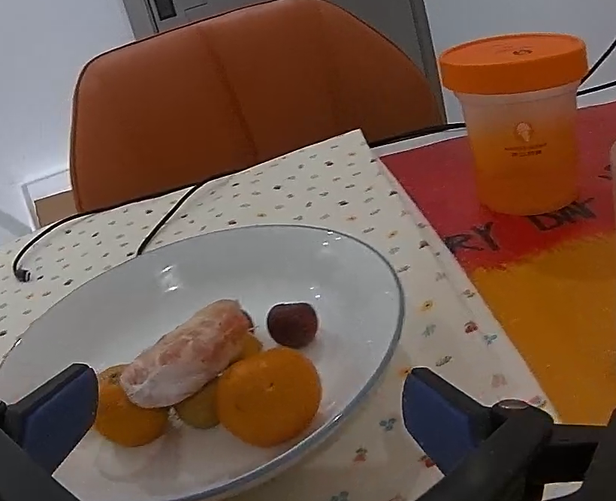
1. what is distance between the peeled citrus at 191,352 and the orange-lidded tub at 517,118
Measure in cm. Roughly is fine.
25
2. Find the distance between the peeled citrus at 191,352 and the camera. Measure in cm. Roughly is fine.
23
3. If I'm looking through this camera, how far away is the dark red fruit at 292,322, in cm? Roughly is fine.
28
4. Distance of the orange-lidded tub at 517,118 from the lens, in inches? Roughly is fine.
13
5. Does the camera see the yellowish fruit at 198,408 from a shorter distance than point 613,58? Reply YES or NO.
YES
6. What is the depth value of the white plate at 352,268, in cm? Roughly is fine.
29
